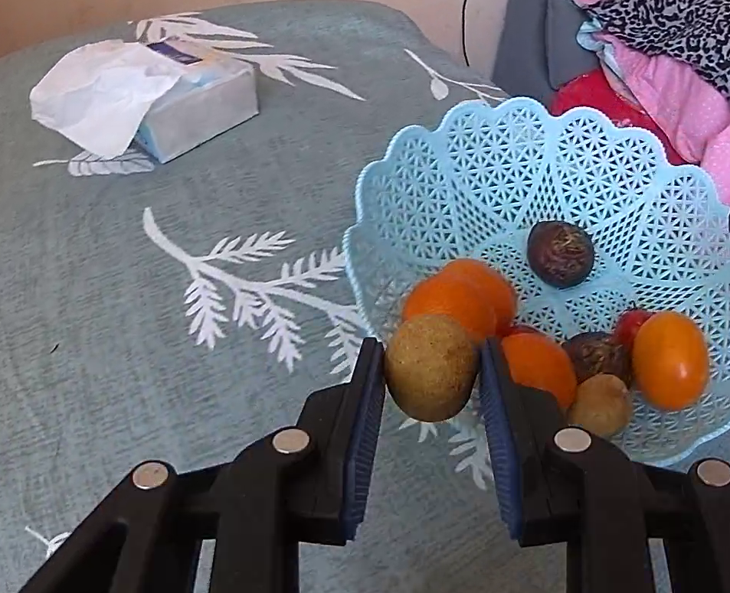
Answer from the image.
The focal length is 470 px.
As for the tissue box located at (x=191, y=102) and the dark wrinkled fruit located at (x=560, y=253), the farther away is the tissue box.
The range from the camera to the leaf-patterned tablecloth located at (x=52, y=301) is 23 centimeters.
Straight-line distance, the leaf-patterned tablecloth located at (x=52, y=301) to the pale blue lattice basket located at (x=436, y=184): 23 centimeters.
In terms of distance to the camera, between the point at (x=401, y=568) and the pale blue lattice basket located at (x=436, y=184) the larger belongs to the pale blue lattice basket located at (x=436, y=184).
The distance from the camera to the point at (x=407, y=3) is 124 centimeters.
